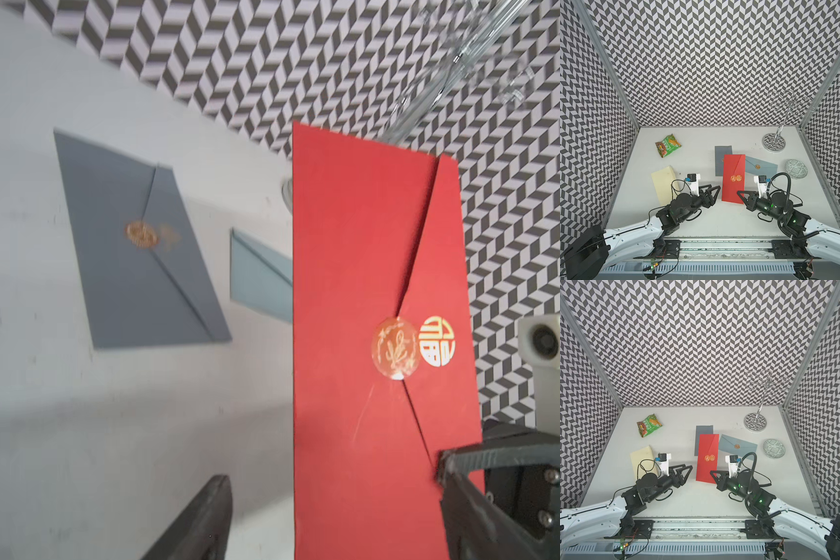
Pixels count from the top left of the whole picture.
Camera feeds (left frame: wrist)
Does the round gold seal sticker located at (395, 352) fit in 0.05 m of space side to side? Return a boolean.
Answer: True
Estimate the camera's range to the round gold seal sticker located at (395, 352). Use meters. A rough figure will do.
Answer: About 0.17 m
